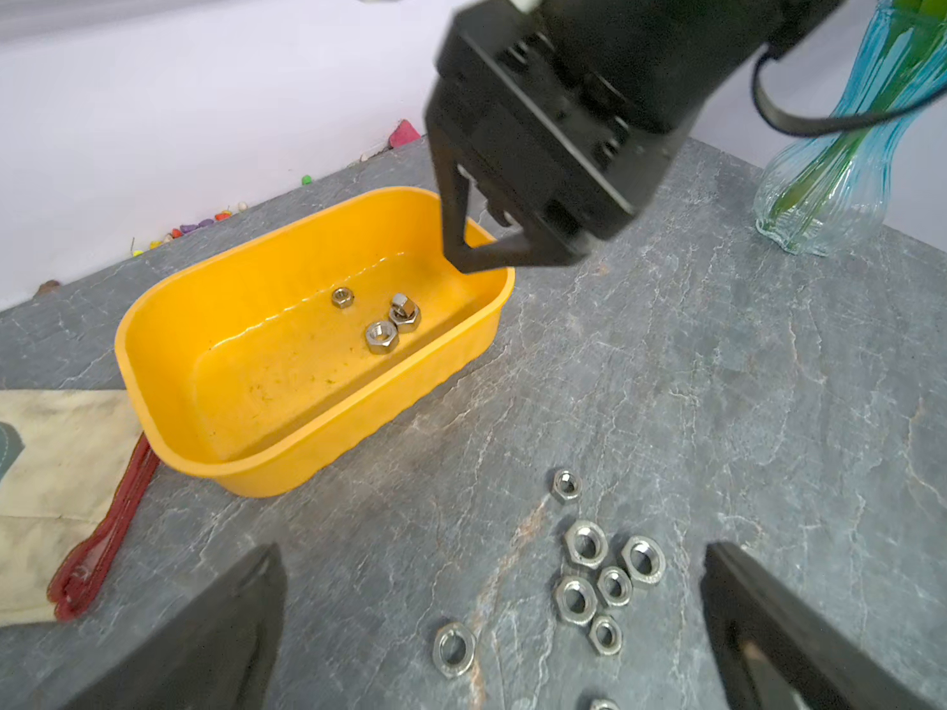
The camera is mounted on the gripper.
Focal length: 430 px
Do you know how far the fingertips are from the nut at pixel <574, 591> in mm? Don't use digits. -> One hundred eighty-six millimetres.
